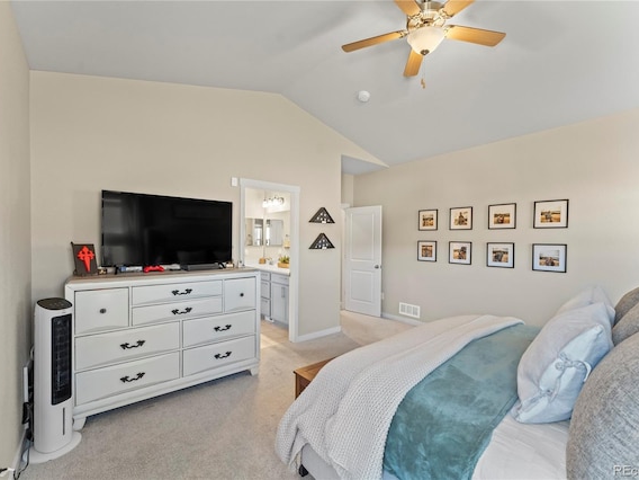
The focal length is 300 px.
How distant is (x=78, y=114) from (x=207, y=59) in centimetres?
119

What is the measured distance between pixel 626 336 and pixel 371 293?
161 inches

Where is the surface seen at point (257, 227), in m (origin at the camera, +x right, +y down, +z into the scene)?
(-1.17, -0.25, 5.69)

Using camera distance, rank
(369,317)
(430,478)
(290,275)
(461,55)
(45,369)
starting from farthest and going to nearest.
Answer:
(369,317) → (290,275) → (461,55) → (45,369) → (430,478)

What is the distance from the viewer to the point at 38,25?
200cm

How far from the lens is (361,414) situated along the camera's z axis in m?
1.29

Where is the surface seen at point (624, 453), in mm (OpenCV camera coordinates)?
(797, 555, 756)

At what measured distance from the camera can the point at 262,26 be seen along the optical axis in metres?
2.36

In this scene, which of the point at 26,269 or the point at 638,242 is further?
the point at 638,242

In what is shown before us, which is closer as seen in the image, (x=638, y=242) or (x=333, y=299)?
(x=638, y=242)

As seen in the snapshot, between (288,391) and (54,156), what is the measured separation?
2.79 metres

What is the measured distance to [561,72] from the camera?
2662 millimetres

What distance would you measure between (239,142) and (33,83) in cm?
171

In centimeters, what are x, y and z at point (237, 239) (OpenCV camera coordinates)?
(-93, -1, 346)

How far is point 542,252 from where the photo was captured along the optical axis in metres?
3.47

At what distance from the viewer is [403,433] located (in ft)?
3.93

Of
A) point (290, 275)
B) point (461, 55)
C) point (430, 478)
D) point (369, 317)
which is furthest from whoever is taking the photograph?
point (369, 317)

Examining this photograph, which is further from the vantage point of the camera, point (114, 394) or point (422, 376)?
point (114, 394)

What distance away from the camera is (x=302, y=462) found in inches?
64.2

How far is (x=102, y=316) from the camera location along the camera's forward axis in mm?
2202

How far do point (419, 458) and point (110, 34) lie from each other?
125 inches

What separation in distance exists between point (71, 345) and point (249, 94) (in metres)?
2.98

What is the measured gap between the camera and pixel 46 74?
8.11ft
